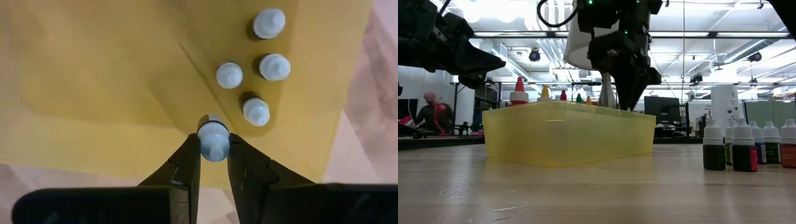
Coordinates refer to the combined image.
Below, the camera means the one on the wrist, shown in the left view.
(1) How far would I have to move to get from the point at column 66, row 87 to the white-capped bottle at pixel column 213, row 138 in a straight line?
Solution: 0.159 m
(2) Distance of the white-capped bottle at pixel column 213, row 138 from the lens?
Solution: 0.098 m
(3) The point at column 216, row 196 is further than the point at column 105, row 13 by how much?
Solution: 0.040 m
